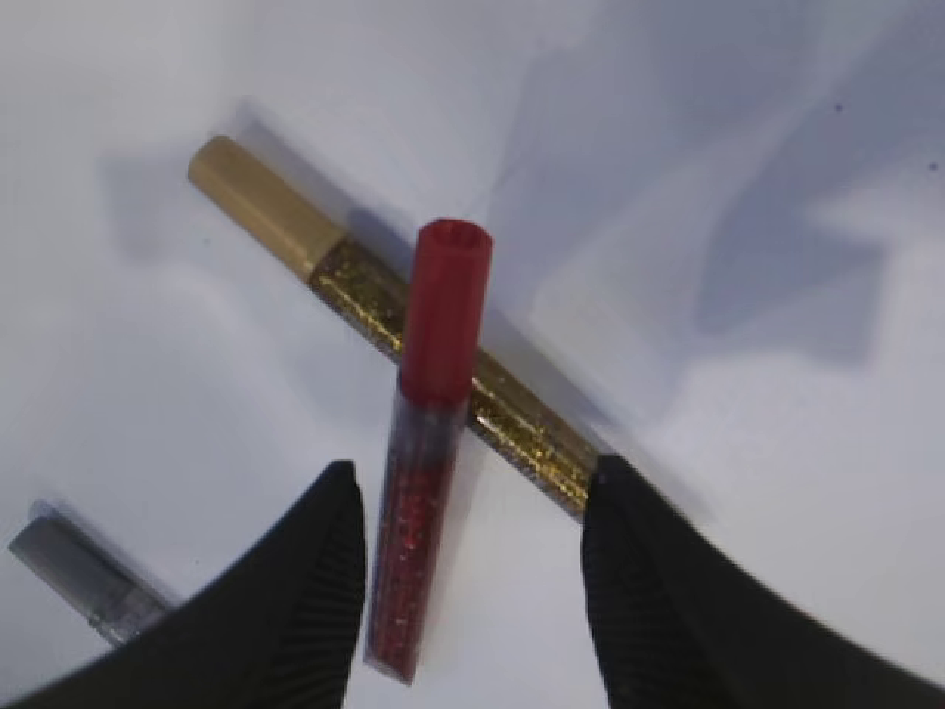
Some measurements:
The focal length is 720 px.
Can you measure the gold glitter glue pen at 386,302 to the red glitter glue pen at 424,442? -> I'd say 2.9 centimeters.
How wide is the red glitter glue pen at 424,442, for grasping purposes? -> roughly 1.4 centimeters
So how far away from us is the red glitter glue pen at 424,442 in this picture? -> Approximately 14.1 centimeters.
